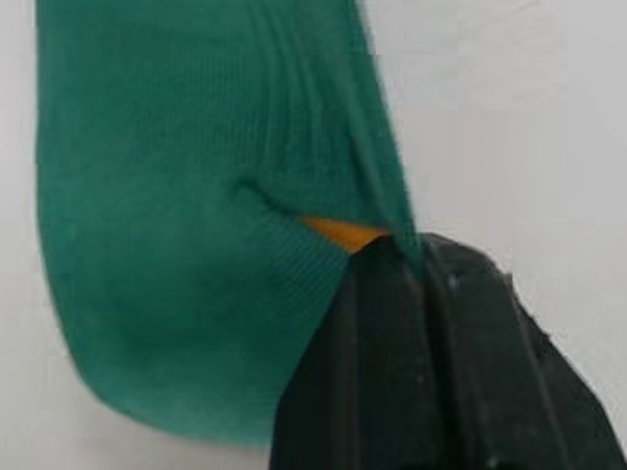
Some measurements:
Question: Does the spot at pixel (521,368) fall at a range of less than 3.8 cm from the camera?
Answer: no

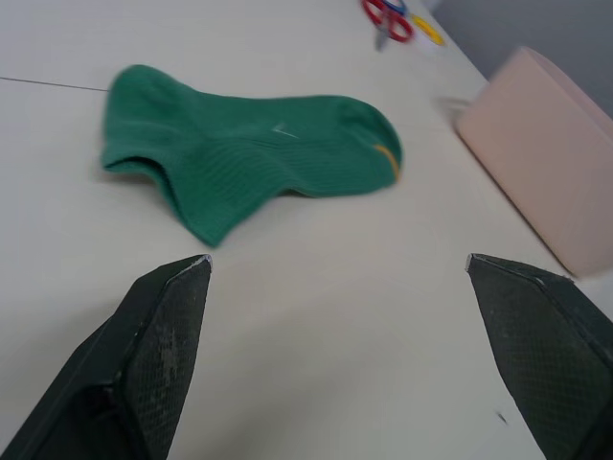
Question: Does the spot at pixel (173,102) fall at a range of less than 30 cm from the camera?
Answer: yes

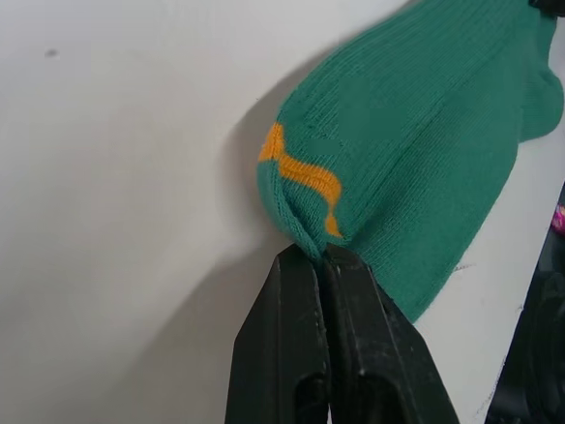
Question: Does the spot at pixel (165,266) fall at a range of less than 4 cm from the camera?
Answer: no

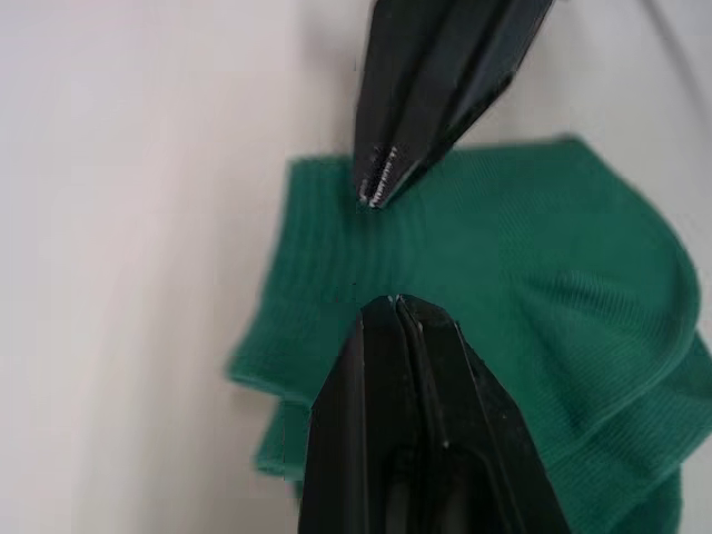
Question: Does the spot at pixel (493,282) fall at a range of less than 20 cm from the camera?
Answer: yes

